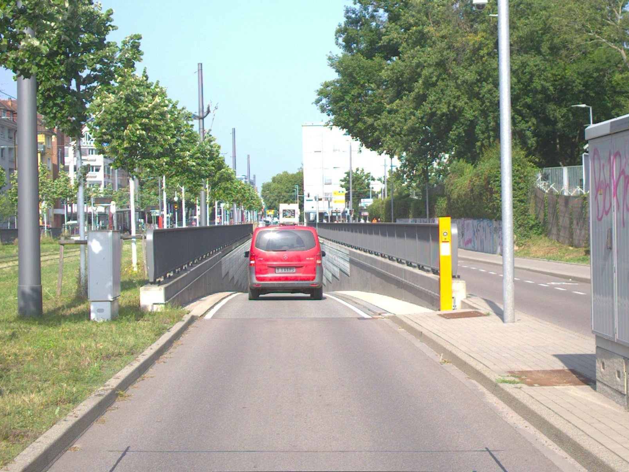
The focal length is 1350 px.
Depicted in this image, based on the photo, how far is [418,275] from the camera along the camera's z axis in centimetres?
2992

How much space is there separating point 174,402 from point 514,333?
7219 mm

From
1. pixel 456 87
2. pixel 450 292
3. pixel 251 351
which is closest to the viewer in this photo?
pixel 251 351

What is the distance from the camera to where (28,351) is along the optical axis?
15715 millimetres

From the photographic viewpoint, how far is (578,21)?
74.1m

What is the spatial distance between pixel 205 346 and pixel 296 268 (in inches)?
591

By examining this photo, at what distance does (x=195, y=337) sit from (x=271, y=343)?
138 centimetres

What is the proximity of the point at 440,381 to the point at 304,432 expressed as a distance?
3539 mm

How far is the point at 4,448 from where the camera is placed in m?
8.55

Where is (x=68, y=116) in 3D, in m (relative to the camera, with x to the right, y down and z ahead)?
(-4.56, -2.20, 24.93)

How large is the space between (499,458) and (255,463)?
5.40 feet

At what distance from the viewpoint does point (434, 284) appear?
26626 millimetres

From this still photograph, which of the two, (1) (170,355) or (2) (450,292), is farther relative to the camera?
(2) (450,292)

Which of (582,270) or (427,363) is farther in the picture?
(582,270)

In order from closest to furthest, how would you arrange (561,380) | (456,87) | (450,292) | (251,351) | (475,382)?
(561,380)
(475,382)
(251,351)
(450,292)
(456,87)

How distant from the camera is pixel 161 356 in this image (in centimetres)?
1506

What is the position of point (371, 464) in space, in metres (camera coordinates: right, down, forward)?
(0.37, 1.47, 8.74)

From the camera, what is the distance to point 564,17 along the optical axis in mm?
74621

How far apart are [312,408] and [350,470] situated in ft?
9.32

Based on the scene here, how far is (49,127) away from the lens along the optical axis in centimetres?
2164

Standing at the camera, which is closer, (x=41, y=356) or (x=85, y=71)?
(x=41, y=356)

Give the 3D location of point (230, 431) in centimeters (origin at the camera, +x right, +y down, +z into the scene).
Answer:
(-63, 146, 1013)

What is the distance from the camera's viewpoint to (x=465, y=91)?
253ft
